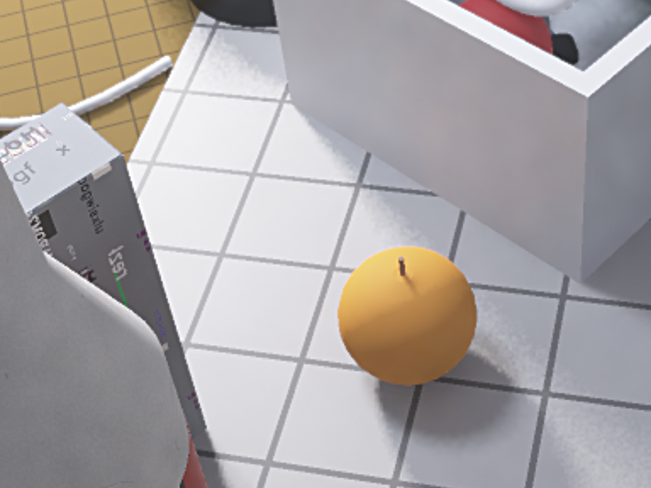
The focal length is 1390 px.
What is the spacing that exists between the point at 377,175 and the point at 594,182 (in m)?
0.142

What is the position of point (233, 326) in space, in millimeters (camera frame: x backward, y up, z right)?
(-663, -39, -44)

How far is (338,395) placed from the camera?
629 millimetres

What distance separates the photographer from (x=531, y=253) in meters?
0.672

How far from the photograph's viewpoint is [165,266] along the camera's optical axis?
2.274 ft

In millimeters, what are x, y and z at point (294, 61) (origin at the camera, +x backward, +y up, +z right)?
(-732, 96, -16)

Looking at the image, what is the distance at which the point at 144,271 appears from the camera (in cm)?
53.9

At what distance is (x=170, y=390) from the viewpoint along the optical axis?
16.46 inches

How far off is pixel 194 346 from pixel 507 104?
0.609ft

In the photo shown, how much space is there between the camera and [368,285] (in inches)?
23.60

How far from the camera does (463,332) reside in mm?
600

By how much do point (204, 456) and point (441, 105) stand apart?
19.6 centimetres

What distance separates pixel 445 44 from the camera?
2.037 feet
